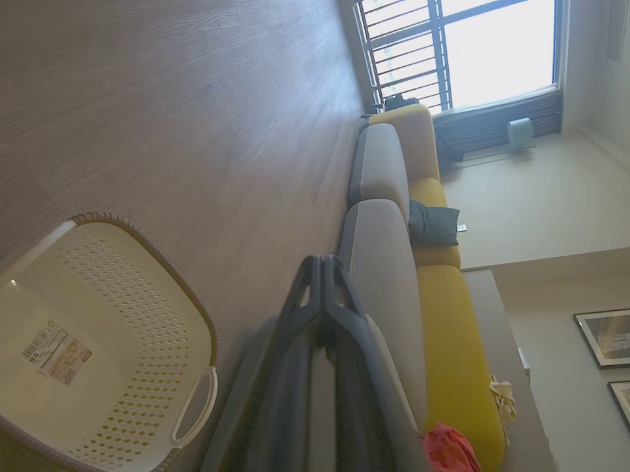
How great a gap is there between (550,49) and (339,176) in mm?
2786

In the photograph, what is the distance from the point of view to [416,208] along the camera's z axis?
7.372 feet

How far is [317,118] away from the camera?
5.594ft

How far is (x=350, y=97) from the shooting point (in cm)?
265.5

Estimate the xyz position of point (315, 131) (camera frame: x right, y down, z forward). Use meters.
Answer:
(0.001, -0.534, 1.629)

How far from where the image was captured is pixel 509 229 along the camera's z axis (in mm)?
2470

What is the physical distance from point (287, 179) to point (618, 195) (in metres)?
2.737

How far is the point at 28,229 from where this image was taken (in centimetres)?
43.3

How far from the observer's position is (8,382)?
38.2 centimetres

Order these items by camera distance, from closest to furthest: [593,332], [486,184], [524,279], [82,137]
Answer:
[82,137], [593,332], [524,279], [486,184]

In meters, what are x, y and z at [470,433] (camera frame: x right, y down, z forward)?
(0.623, 0.798, 1.270)

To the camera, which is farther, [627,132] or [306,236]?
[627,132]

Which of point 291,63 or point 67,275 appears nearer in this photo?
point 67,275

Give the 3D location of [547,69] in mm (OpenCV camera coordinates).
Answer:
(2339, -1678, 3019)

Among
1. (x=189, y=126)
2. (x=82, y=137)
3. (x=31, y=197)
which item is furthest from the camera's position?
(x=189, y=126)

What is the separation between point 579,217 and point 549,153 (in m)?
1.007

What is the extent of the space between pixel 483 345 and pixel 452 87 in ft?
8.949

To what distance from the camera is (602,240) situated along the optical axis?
2.116 meters

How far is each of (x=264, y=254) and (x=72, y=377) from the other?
23.40 inches

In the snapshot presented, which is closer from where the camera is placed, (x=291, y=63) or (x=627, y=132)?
(x=291, y=63)

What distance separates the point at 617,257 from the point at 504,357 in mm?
1241

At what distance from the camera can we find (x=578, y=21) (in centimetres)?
258.7

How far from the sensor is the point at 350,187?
2.031 m
